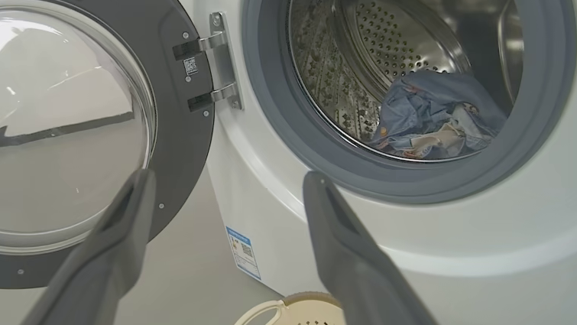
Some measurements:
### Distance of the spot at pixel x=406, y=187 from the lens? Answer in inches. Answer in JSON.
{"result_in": 16.7}

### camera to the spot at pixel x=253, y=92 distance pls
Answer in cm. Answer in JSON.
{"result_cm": 48.7}

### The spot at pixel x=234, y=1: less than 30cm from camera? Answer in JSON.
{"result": false}

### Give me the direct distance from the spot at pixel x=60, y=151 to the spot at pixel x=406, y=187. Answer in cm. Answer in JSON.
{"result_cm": 37.8}

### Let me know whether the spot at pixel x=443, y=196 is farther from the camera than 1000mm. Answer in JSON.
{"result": false}

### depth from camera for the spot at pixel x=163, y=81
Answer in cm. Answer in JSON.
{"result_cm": 43.1}

